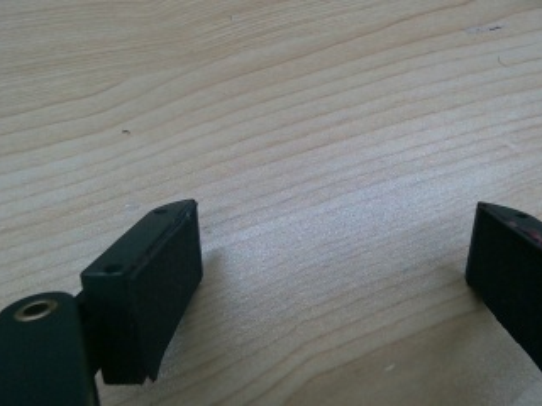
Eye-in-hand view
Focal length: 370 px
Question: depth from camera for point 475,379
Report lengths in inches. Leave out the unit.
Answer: 3.6

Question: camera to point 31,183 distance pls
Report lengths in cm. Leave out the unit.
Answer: 12.7

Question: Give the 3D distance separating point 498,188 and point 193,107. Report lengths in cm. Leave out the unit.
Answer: 11.1

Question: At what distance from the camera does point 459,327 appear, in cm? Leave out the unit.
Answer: 9.8

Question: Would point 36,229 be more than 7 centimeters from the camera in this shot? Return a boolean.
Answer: True

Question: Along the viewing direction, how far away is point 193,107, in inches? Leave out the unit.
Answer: 5.5

